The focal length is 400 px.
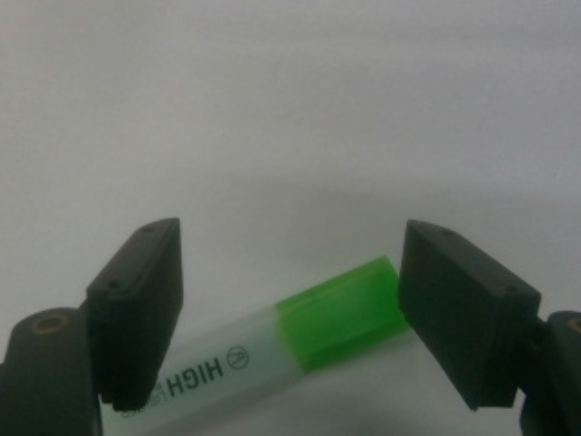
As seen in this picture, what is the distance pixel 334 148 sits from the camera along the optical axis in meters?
0.159

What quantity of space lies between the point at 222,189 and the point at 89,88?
8.4 centimetres

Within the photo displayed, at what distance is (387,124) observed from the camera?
159 mm

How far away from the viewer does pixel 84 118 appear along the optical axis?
0.568 ft

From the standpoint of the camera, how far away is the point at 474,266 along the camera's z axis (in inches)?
3.12

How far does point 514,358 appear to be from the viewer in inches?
2.84

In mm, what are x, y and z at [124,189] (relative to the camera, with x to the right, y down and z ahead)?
(-72, -12, 164)

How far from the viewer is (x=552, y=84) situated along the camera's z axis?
0.156 metres

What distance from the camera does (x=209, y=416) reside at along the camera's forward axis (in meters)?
0.141

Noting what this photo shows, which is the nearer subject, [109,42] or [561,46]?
[561,46]

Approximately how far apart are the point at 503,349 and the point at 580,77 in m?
0.133

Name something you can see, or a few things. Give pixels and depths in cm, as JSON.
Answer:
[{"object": "green cap", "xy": [338, 315], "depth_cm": 13.6}]

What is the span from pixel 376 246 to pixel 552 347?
0.086m

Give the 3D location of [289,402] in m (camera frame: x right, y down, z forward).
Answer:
(-0.001, 0.066, 0.141)

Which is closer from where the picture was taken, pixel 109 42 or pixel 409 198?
pixel 409 198

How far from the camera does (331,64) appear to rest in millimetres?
166
